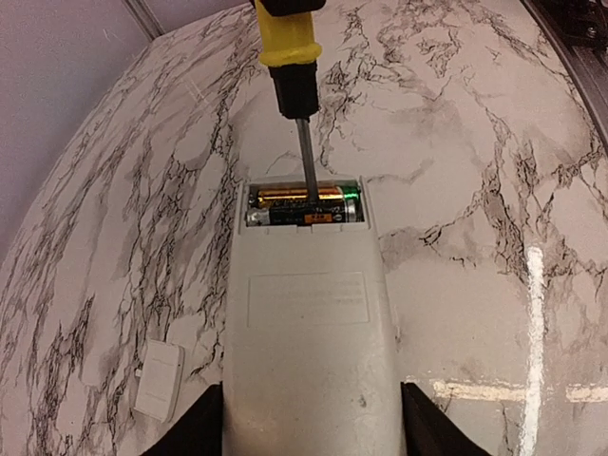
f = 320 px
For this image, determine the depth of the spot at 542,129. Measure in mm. 172 millimeters
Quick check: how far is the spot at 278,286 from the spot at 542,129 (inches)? 8.0 inches
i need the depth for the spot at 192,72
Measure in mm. 376 millimeters
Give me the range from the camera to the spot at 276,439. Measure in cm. 7.5 centimeters
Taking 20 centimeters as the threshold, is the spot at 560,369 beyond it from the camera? no
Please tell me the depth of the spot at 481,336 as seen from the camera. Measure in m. 0.132 meters
